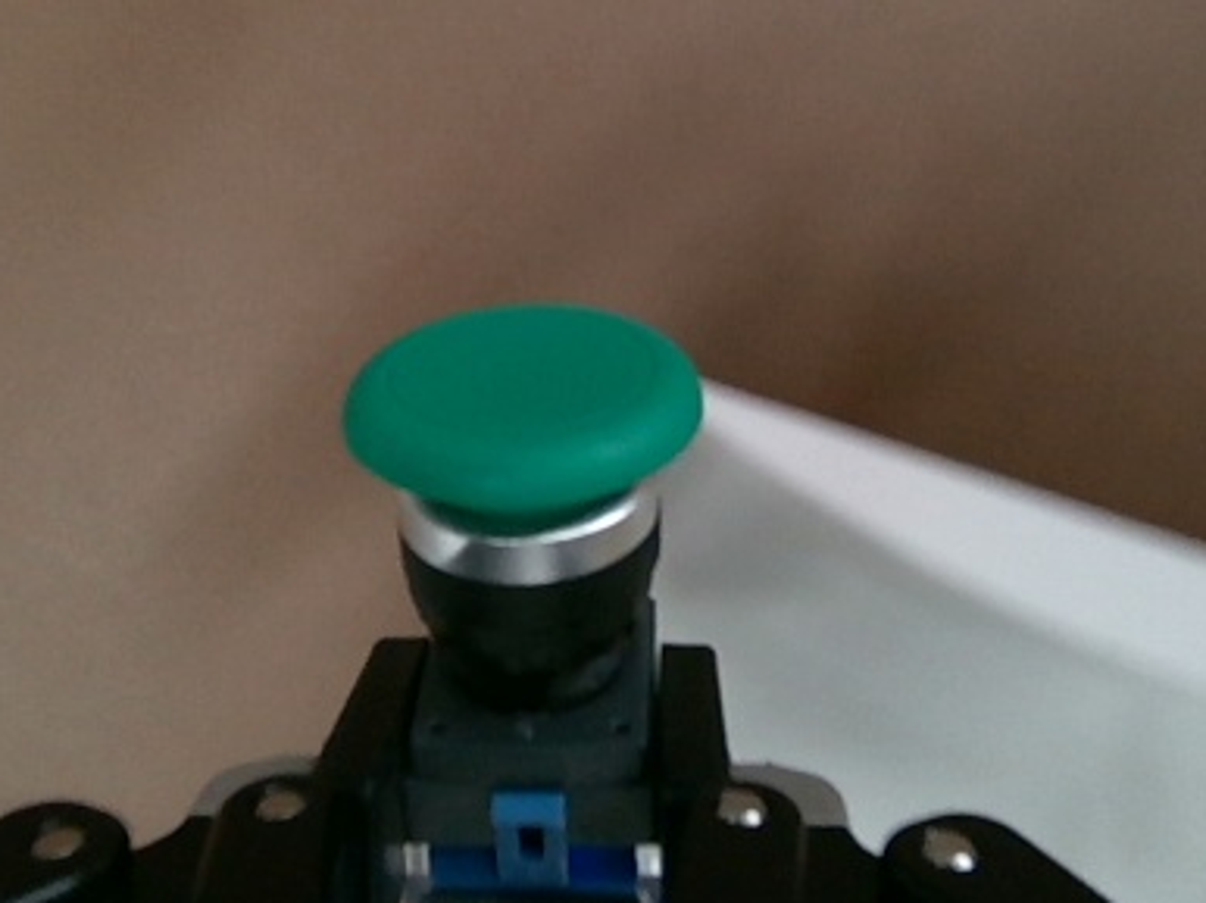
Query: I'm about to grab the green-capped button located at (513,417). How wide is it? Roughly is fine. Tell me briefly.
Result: Somewhere near 4 cm.
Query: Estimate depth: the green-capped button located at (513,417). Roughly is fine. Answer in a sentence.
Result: I'd estimate 12 cm.
